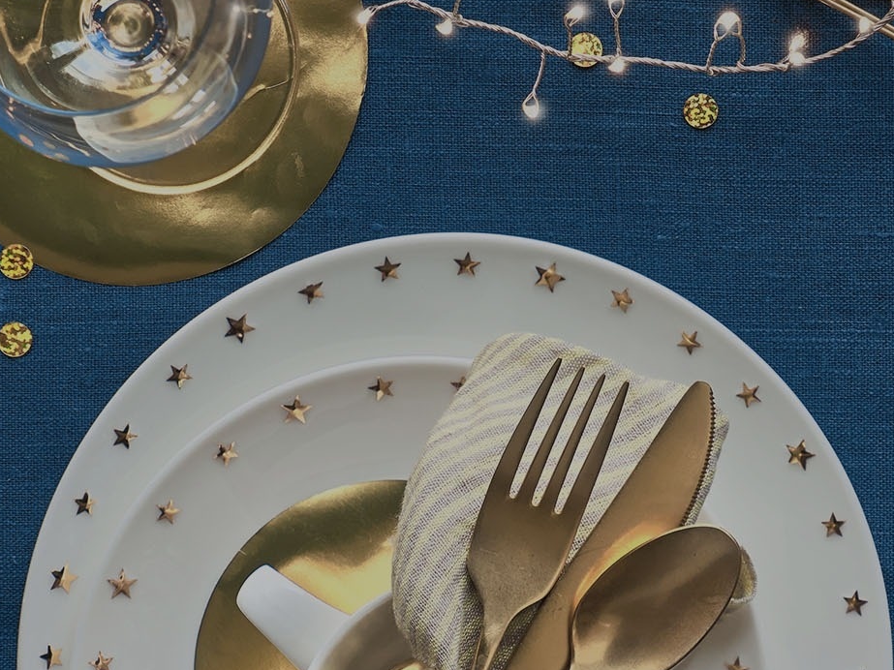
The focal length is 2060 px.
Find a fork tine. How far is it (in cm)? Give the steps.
Position in the image: (521, 438)
Edge pixels: (490, 501), (558, 358)
Size in pixels = sqrt((558 - 490)**2 + (501 - 358)**2) = 158 px
True size ~ 4.8 cm
Depth = focal length * true size / size in pixels = 2060 * 4.8 / 158 = 62.6 cm
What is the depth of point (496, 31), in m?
0.75
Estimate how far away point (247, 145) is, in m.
0.73
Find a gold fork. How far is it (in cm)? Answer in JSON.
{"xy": [529, 523], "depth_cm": 63.3}
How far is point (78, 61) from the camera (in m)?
0.71
